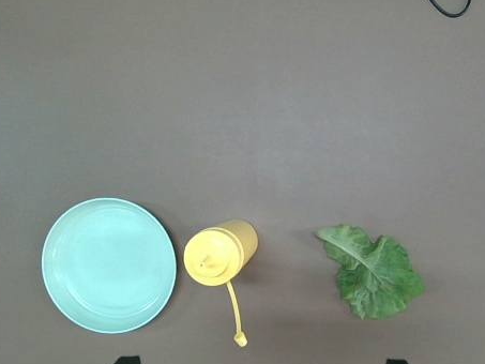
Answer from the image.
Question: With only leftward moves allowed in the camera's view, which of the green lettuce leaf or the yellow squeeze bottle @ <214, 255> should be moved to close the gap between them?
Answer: The green lettuce leaf.

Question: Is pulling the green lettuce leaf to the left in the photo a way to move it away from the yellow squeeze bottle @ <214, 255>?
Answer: No.

